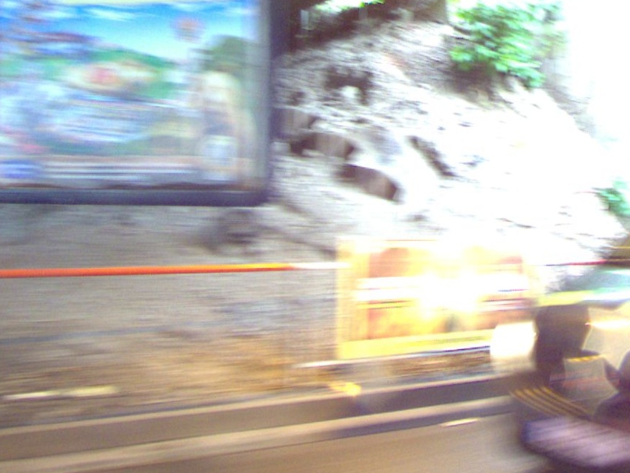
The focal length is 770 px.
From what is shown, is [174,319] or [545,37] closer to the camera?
[174,319]

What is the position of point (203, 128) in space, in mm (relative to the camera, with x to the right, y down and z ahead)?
(-1176, -1109, 8300)

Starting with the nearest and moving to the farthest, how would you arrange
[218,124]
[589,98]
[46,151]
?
[218,124], [46,151], [589,98]

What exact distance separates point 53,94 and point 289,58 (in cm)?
701

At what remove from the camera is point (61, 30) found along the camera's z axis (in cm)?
903

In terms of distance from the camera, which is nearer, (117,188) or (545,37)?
(117,188)

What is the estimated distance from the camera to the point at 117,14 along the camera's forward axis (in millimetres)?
8735

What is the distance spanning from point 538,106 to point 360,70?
3.00 metres

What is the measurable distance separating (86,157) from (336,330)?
151 inches

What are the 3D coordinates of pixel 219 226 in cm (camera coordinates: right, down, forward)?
(-100, -11, 830)

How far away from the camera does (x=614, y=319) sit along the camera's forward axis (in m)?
3.63

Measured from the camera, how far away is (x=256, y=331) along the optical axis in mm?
6741

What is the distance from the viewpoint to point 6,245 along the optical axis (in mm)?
9079

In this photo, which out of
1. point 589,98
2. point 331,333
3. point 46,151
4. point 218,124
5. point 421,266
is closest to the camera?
point 421,266

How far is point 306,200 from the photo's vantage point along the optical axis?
9.02m

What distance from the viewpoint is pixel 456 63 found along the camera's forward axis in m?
12.1

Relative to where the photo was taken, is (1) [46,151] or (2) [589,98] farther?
(2) [589,98]

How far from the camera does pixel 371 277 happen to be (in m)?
5.94

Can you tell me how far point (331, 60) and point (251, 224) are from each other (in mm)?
5635

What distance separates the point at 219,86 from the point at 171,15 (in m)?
0.97

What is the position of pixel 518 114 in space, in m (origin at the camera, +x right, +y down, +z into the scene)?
(3.21, -1.84, 11.79)

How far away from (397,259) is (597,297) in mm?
2247

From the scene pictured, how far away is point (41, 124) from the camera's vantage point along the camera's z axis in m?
9.20
